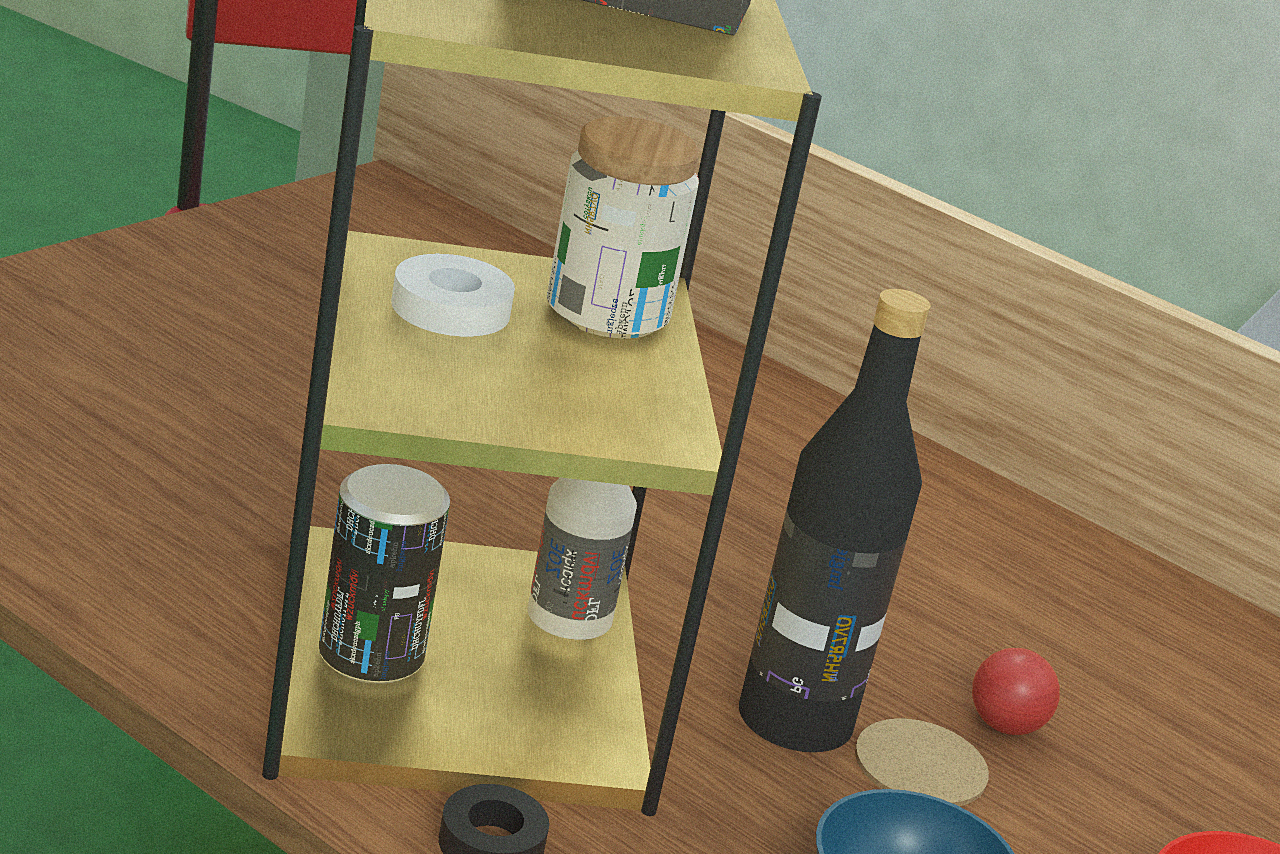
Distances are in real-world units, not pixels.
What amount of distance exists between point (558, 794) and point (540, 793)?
1.1 centimetres

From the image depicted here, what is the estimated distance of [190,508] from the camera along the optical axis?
151.7cm

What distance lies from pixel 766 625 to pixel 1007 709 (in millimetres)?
173

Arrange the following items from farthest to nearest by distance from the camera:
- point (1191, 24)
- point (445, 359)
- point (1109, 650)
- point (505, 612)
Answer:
point (1191, 24)
point (1109, 650)
point (505, 612)
point (445, 359)

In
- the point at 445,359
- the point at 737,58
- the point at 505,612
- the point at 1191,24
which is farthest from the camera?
the point at 1191,24

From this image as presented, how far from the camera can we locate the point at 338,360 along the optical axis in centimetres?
124.0

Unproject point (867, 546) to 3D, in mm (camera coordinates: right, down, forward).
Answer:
(136, 72, 1326)

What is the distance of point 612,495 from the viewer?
54.97 inches

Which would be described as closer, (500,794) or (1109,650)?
(500,794)

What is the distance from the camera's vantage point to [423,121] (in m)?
2.068

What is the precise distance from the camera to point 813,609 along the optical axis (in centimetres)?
135.0

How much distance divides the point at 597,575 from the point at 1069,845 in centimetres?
33.8

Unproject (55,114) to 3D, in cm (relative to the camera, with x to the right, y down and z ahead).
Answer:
(-109.8, -58.7, 415.8)

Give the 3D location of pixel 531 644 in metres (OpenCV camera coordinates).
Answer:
(-0.070, 0.140, 1.421)

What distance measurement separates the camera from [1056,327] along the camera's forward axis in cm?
170.7

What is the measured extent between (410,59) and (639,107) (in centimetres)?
83.7

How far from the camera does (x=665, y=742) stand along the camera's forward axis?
4.223 feet

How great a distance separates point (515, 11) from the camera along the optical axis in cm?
113.4

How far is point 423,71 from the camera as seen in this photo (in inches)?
80.73

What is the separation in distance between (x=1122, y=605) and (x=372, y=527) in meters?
0.615

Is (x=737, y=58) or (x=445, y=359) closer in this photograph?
(x=737, y=58)

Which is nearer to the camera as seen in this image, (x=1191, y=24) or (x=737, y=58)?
(x=737, y=58)

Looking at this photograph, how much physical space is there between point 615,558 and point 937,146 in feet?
7.609
